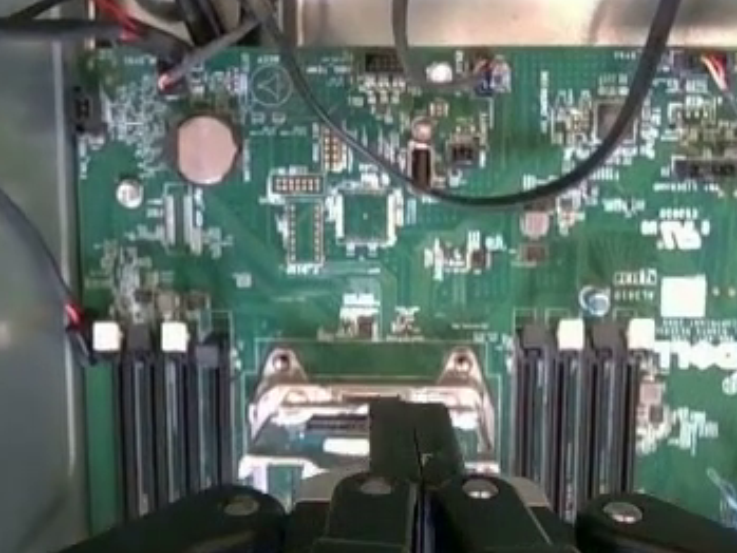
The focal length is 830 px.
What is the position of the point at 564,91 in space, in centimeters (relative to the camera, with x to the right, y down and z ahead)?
(5.8, -5.5, 24.5)

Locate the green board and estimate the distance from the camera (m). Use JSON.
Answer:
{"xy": [516, 210], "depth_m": 0.253}

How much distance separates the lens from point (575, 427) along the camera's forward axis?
264 mm

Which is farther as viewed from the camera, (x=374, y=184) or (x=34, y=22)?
(x=374, y=184)

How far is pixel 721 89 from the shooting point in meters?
0.227

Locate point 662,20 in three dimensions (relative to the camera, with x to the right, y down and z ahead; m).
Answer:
(0.081, -0.071, 0.224)

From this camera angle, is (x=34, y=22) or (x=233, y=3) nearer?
(x=34, y=22)

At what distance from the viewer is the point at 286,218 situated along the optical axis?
0.255 meters

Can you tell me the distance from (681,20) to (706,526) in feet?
0.628

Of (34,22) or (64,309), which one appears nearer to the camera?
(34,22)

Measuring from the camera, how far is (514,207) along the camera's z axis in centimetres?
25.1

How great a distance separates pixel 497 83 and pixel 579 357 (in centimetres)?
8.6

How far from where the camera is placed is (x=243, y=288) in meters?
0.260

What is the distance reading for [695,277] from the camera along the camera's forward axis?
0.840 ft

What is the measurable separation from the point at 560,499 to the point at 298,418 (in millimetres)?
85

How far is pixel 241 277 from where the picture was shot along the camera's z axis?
0.259 m

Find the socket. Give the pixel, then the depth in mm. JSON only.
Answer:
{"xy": [284, 389], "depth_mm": 261}

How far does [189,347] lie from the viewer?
0.252 m

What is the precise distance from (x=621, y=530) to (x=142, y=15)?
0.219 meters
